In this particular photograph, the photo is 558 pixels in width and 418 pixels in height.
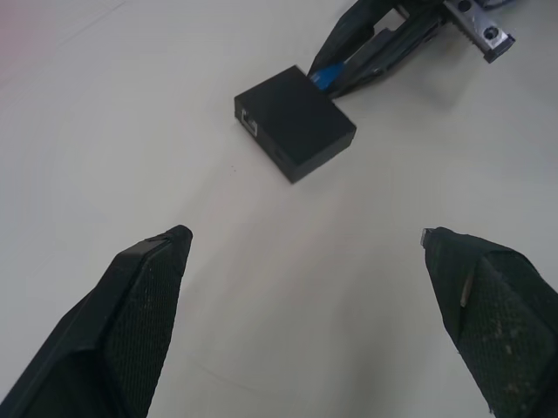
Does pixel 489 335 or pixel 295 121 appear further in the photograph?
pixel 295 121

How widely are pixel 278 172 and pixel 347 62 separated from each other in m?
0.083

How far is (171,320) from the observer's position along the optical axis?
3.39 inches

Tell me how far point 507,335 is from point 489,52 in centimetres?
17.6

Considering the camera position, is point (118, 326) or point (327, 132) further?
point (327, 132)

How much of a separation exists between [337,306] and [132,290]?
0.363 feet

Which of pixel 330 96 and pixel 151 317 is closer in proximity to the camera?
pixel 151 317

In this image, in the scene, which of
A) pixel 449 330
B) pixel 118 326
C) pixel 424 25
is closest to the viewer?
pixel 118 326

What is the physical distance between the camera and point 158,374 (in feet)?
0.253

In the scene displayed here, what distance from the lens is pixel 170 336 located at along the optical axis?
0.086 m

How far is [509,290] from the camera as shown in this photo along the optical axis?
64 mm

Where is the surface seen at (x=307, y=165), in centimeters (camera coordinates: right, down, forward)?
(1.6, -2.6, 19.8)

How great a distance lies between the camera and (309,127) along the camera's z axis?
0.203 meters

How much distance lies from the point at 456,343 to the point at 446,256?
21 millimetres

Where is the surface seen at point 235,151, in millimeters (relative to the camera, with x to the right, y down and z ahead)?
(-28, -38, 223)

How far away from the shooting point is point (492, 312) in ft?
0.224

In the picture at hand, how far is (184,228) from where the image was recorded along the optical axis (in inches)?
4.01

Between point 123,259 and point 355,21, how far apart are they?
19.9 cm

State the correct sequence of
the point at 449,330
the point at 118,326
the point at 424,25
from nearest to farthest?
1. the point at 118,326
2. the point at 449,330
3. the point at 424,25

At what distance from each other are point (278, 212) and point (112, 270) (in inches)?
5.35

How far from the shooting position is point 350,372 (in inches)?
5.59

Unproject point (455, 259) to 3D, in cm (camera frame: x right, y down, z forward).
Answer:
(4.3, 1.2, 8.3)

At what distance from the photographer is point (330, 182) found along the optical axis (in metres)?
0.209
